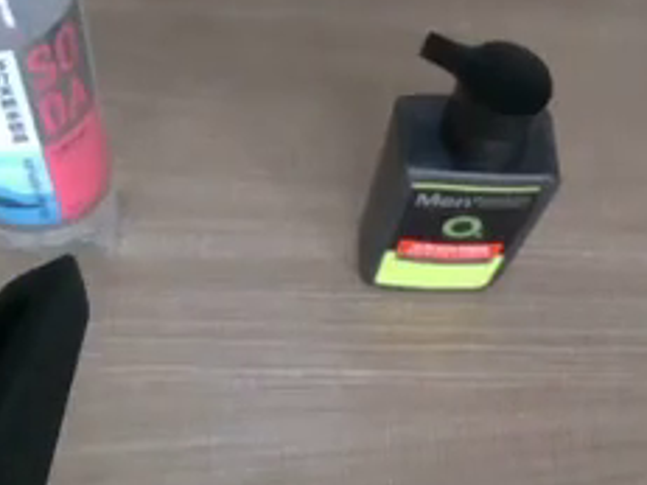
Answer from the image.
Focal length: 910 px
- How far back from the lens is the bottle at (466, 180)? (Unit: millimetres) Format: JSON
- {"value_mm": 356}
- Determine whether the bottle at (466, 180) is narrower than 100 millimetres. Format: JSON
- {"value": true}
